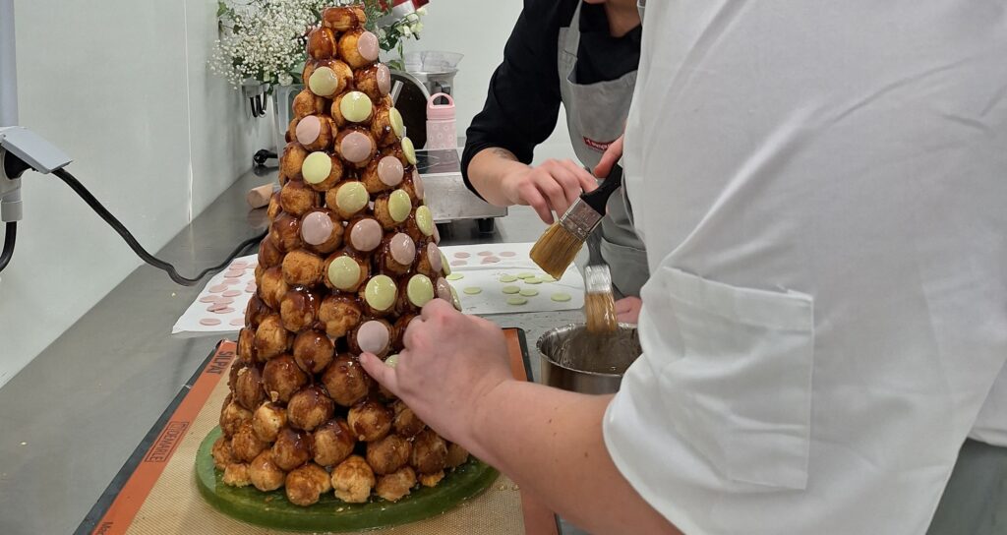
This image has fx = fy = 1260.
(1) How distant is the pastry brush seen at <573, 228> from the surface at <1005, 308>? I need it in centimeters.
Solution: 58 cm
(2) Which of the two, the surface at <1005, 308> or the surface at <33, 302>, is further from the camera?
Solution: The surface at <33, 302>
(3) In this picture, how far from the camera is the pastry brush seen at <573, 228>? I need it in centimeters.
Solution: 140 cm
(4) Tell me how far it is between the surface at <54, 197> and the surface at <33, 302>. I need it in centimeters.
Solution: 13 cm
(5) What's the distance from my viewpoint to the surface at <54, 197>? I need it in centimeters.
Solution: 157 cm
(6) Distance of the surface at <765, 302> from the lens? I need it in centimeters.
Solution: 89 cm
